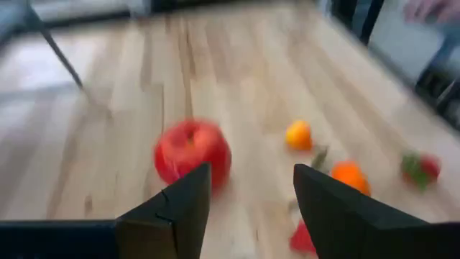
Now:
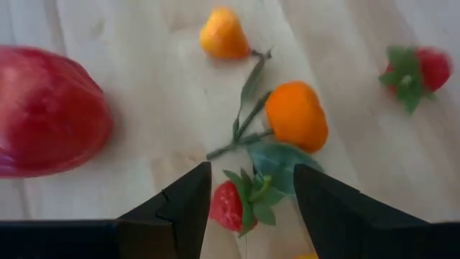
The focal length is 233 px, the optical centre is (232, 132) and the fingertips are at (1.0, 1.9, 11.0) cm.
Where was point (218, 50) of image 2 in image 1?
[297, 141]
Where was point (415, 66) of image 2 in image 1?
[417, 164]
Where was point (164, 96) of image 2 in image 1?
[259, 167]
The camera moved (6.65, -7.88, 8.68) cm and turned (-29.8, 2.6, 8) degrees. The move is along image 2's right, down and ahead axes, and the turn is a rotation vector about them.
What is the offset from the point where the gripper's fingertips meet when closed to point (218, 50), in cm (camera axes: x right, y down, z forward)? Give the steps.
Match in image 1: (297, 141)
Lens distortion: small
With the camera's turn undone = (297, 141) rotated by (29.8, -2.6, -8) degrees = (285, 1)
Shift in x = 285 − 218 = 67 px
Pixels from centre = 285 − 232 = 53 px
Depth = (focal length × move right − pixels from centre × move ahead) / shift = (233 × 6.65 − 53 × 8.68) / 67 = (1549.45 − 460.04) / 67 = 1089.41 / 67 = 16.3 cm
Right of the camera = (x − centre x) × depth / focal length = (218 − 232) × 16.3 / 233 = -1.0 cm
Down from the camera = (y − centre y) × depth / focal length = (50 − 132) × 16.3 / 233 = -5.7 cm
From the fingertips = (right, down, depth) − fingertips = (-1.0, -5.7, 16.3) − (1.0, 1.9, 11.0) = (-2.0, -7.6, 5.3) cm
If I closed now, would that point be between the fingertips? no
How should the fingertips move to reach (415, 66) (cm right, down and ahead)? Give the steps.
Match in image 1: (417, 164)
Lens distortion: small
With the camera's turn undone = (417, 164) rotated by (29.8, -2.6, -8) degrees = (411, 11)
Shift in y = 11 − 66 = -55 px
Pixels from centre = 11 − 132 = -121 px
Depth = (focal length × move down − pixels from centre × move ahead) / shift = (233 × (-7.88) − (-121) × 8.68) / (-55) = (-1836.04 − (-1050.28)) / (-55) = -785.76 / (-55) = 14.3 cm
Right of the camera ≈ 11.4 cm
Down from the camera ≈ -4.1 cm
From the fingertips = (right, down, depth) − fingertips = (11.4, -4.1, 14.3) − (1.0, 1.9, 11.0) = (10.4, -6.0, 3.3) cm
If I closed now, would that point be between the fingertips? no
